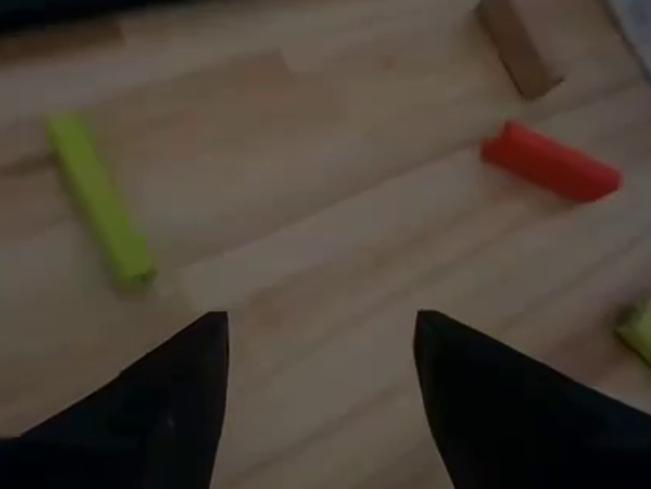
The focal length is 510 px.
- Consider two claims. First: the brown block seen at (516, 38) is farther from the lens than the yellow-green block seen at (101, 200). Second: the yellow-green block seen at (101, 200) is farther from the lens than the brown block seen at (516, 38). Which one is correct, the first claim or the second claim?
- The first claim.
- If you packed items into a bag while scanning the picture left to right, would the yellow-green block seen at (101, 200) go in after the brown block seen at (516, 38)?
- No.
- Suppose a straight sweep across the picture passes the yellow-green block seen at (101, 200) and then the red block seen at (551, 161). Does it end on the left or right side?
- Right.
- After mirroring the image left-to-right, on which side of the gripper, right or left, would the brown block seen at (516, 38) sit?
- Left.
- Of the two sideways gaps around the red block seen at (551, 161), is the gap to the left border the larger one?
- Yes.
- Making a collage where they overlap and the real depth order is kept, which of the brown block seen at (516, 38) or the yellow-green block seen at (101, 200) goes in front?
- The yellow-green block.
